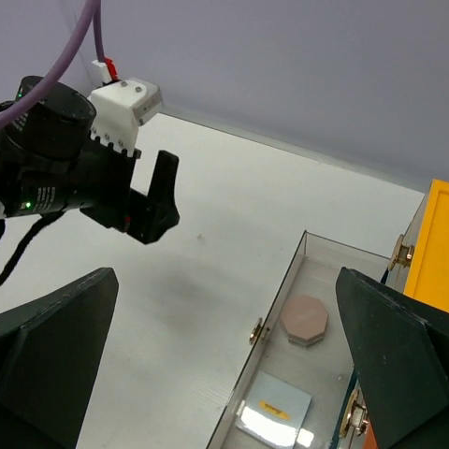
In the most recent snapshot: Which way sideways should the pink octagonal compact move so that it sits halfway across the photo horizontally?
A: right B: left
B
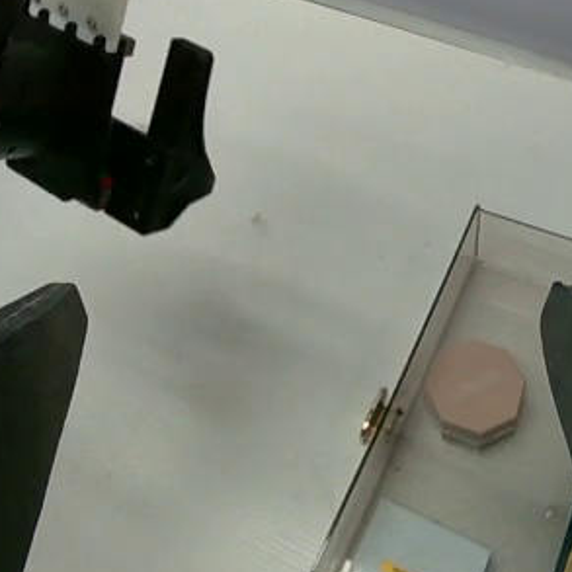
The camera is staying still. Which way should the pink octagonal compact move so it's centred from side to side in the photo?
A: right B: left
B
